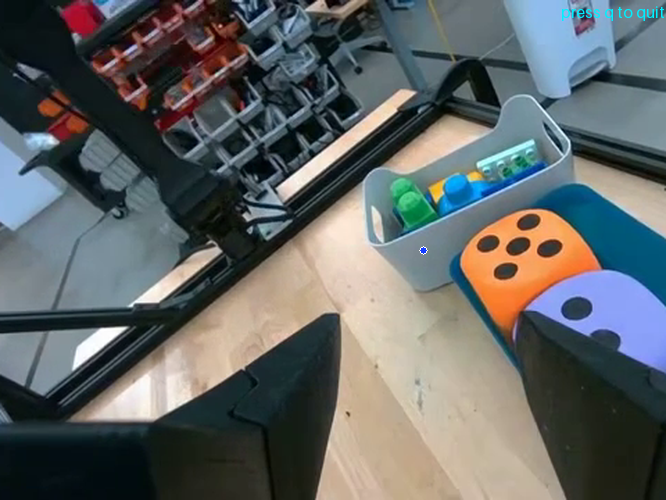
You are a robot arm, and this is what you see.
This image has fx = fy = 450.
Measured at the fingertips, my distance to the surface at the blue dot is twelve inches.
